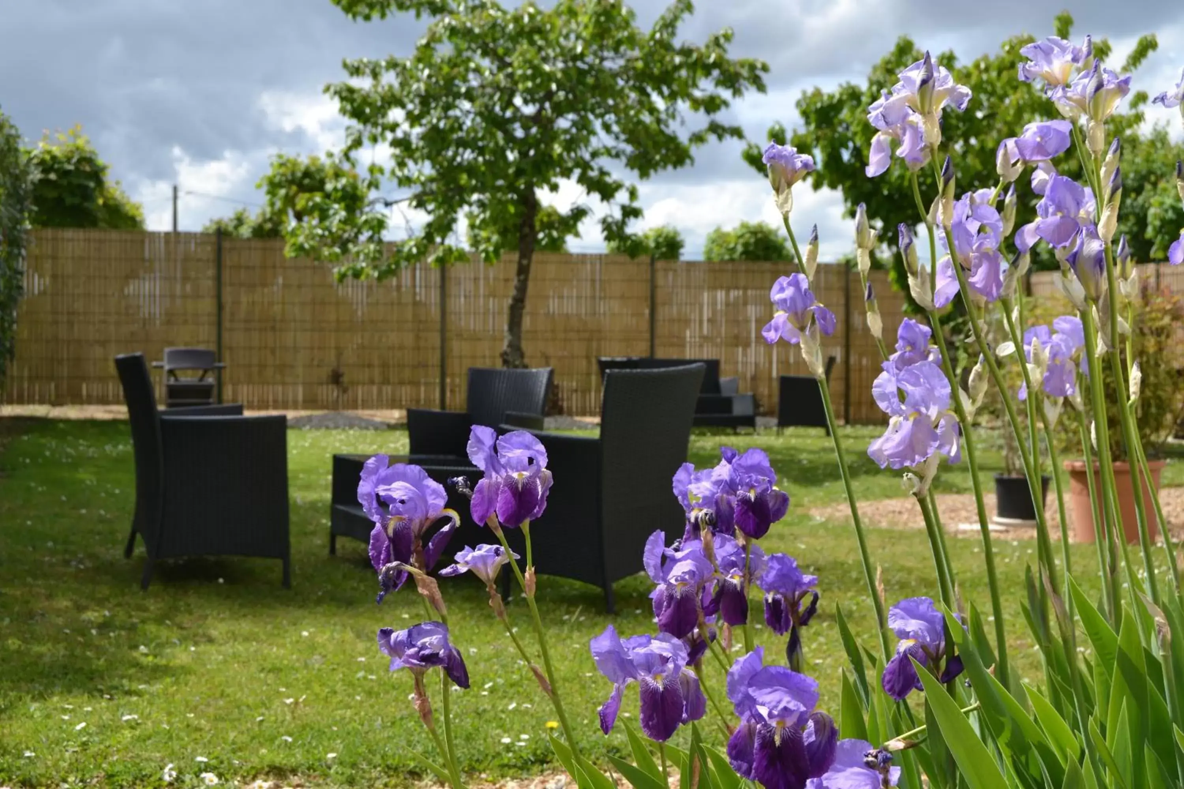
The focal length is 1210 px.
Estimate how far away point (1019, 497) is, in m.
6.113
